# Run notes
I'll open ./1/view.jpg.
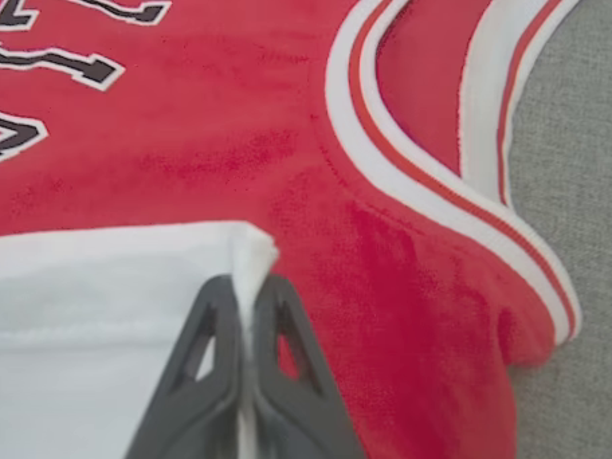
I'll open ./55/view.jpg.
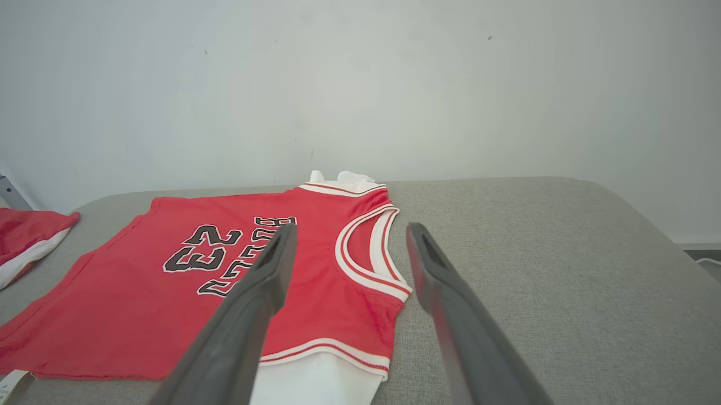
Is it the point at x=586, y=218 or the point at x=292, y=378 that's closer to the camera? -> The point at x=292, y=378 sits closer.
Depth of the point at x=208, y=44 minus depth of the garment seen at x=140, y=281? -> Roughly 246 mm farther from the camera.
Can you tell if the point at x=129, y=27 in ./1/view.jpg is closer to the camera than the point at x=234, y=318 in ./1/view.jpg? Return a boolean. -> false
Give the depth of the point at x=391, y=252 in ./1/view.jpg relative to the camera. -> About 148 mm.
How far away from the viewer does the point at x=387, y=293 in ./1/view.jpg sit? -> That's 146 mm.
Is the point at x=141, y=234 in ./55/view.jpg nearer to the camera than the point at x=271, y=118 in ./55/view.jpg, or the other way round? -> The point at x=141, y=234 in ./55/view.jpg is closer.
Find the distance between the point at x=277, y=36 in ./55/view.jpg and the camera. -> Approximately 530 mm.
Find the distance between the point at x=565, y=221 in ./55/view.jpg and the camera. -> Approximately 332 mm.
